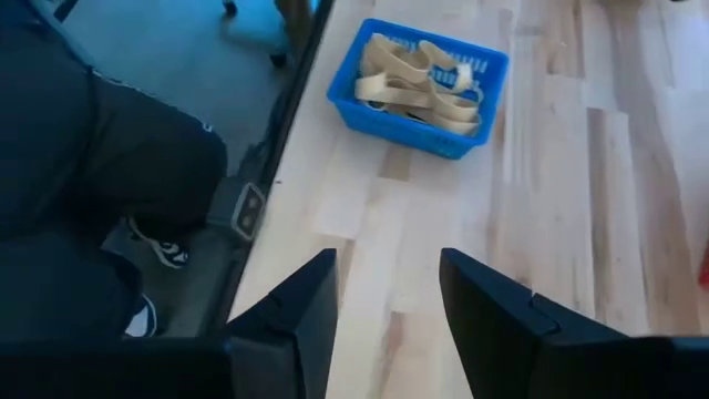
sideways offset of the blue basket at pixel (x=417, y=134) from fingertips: 1.6 inches right
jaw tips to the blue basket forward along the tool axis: 9.8 inches
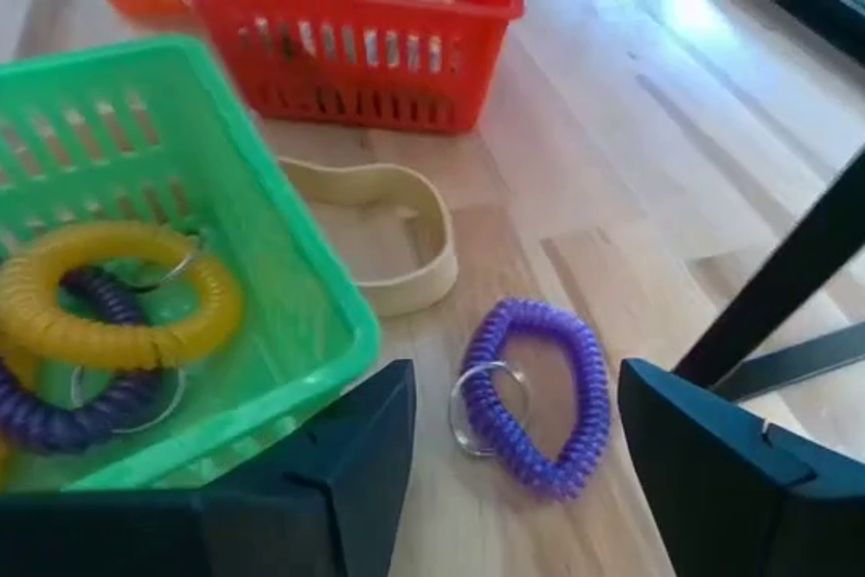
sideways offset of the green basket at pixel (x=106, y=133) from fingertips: 4.4 inches left
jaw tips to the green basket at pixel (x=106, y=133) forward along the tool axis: 2.0 inches
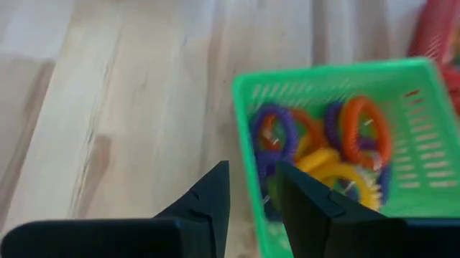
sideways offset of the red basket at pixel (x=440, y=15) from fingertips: 7.1 inches right
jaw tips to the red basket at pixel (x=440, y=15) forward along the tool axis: 5.7 inches
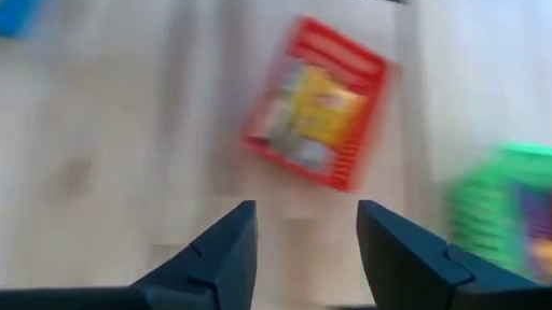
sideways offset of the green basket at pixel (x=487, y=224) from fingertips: 8.6 inches right
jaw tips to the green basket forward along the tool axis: 9.4 inches
